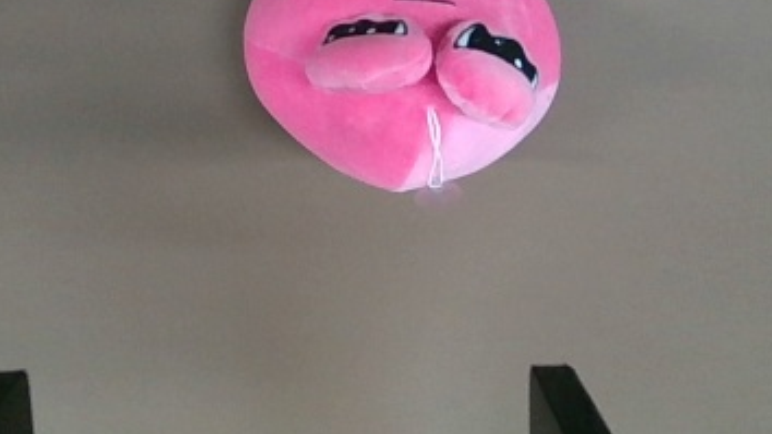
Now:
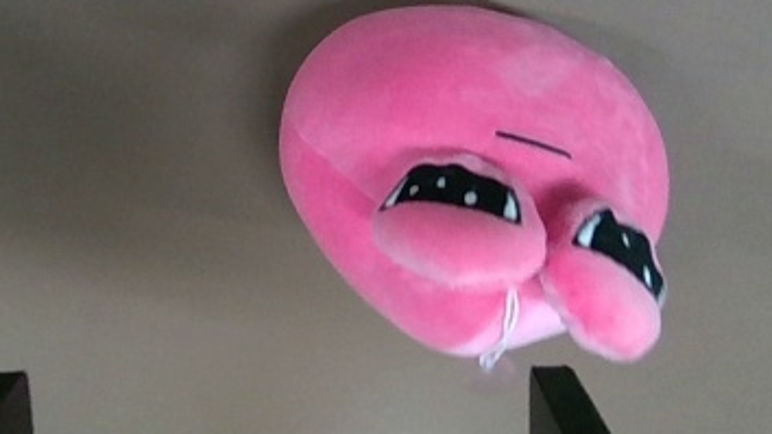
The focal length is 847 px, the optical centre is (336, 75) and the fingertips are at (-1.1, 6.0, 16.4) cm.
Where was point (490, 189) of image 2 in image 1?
[386, 25]
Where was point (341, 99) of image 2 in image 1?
[277, 5]
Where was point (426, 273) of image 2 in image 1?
[345, 82]
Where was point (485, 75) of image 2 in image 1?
out of view
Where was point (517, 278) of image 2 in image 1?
[415, 74]
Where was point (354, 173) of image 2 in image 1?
[294, 52]
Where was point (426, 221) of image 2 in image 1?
[337, 48]
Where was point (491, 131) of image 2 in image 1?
out of view
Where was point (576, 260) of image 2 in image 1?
[458, 57]
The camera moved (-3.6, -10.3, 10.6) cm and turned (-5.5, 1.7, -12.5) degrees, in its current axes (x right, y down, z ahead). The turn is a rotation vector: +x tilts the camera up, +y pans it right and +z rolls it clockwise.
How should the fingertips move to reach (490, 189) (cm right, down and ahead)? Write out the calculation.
In image 1: (386, 25)
Lens distortion: small
With the camera's turn undone = (386, 25) rotated by (5.5, -1.7, 12.5) degrees = (380, -47)
Parallax in y = -47 - 189 = -236 px
Pixels from centre = -47 - 75 = -122 px
Depth = (focal length · move down - pixels from centre · move ahead) / parallax = (847 · (-10.3) - (-122) · 10.6) / (-236) = (-8724.1 - (-1293.2)) / (-236) = -7430.9 / (-236) = 31.5 cm
Right of the camera = (x - centre x) · depth / focal length = (490 - 336) · 31.5 / 847 = 5.7 cm
Down from the camera = (y - centre y) · depth / focal length = (189 - 75) · 31.5 / 847 = 4.2 cm
From the fingertips = (right, down, depth) - fingertips = (5.7, 4.2, 31.5) - (-1.1, 6.0, 16.4) = (6.8, -1.8, 15.1) cm
Is that point where the fingertips would close? no
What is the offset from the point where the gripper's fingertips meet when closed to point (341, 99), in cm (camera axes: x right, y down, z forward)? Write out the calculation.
In image 1: (277, 5)
Lens distortion: small
With the camera's turn undone = (277, 5) rotated by (5.5, -1.7, 12.5) degrees = (277, -92)
Parallax in y = -92 - 99 = -191 px
Pixels from centre = -92 - 75 = -167 px
Depth = (focal length · move down - pixels from centre · move ahead) / parallax = (847 · (-10.3) - (-167) · 10.6) / (-191) = (-8724.1 - (-1770.2)) / (-191) = -6953.9 / (-191) = 36.4 cm
Right of the camera = (x - centre x) · depth / focal length = (341 - 336) · 36.4 / 847 = 0.2 cm
Down from the camera = (y - centre y) · depth / focal length = (99 - 75) · 36.4 / 847 = 1.0 cm
From the fingertips = (right, down, depth) - fingertips = (0.2, 1.0, 36.4) - (-1.1, 6.0, 16.4) = (1.3, -5.0, 20.0) cm
Is that point where the fingertips would close? no
